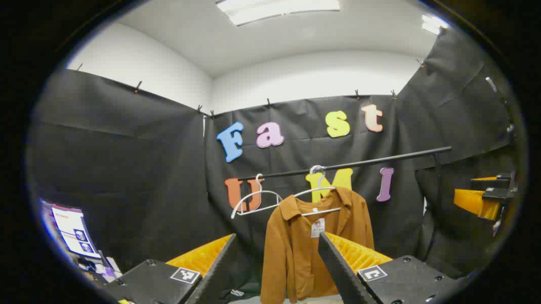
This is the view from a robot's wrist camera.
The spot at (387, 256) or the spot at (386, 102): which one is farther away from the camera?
the spot at (386, 102)
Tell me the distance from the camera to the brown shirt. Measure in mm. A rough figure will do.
437 mm
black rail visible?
yes
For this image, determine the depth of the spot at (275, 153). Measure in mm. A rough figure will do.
1162 mm
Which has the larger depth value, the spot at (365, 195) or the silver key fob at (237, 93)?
I can't spot any silver key fob.
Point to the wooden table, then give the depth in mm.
I don't see any wooden table in this image.
